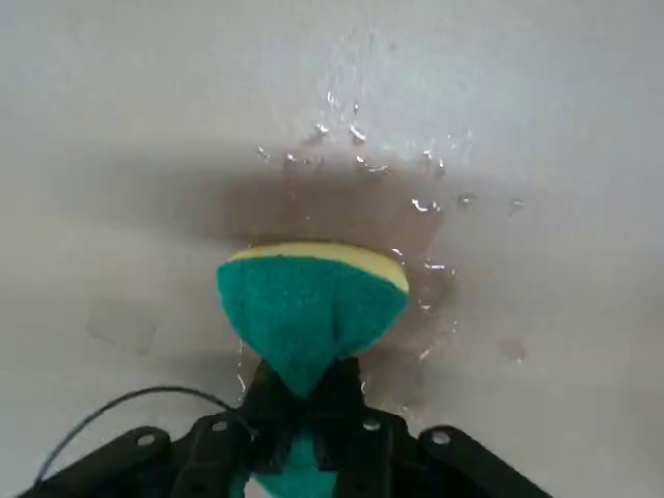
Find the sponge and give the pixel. 310,301
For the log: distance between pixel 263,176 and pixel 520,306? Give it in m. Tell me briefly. Pixel 520,306 lies at a distance from pixel 263,176 of about 0.116 metres.
